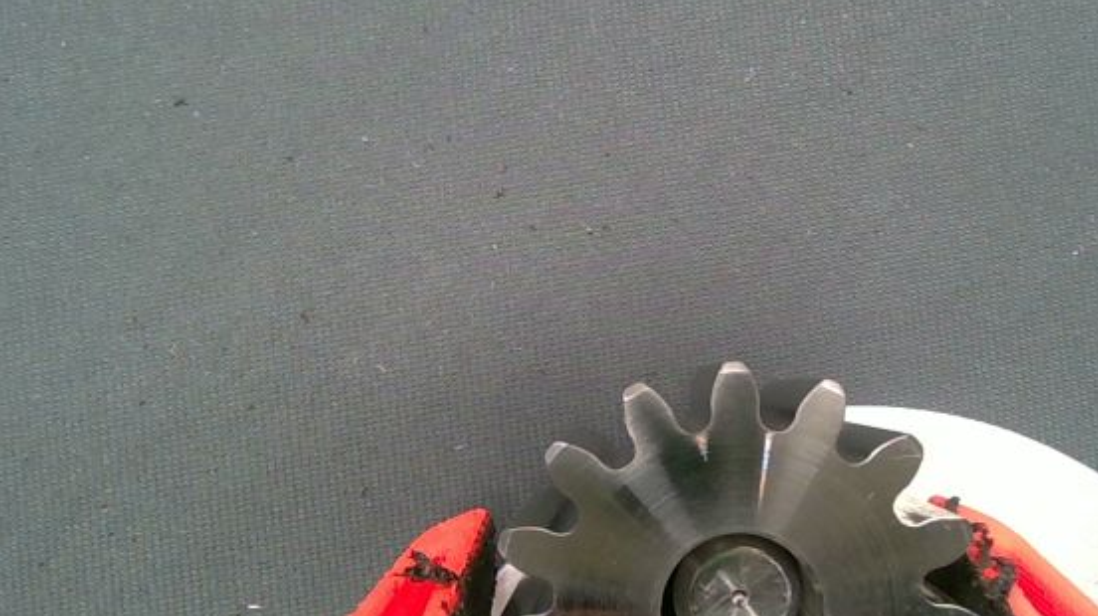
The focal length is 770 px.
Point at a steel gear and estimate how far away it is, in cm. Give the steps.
Location: (736, 591)
Edge pixels: (520, 591), (929, 591)
Apparent size = 929 - 520 = 409 px
Physical size ≈ 4.2 cm
Depth = focal length × physical size / apparent size = 770 × 4.2 / 409 = 7.9 cm
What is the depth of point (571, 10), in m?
0.122
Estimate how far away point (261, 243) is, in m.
0.116
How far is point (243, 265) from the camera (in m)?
0.116
